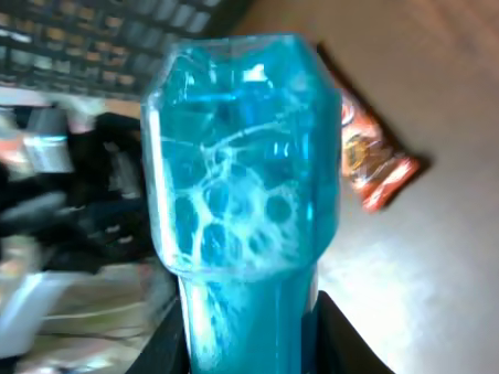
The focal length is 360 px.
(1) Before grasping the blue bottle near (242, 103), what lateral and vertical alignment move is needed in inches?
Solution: right: 0.0 inches and up: 2.4 inches
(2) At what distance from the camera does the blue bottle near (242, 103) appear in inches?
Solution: about 2.3 inches
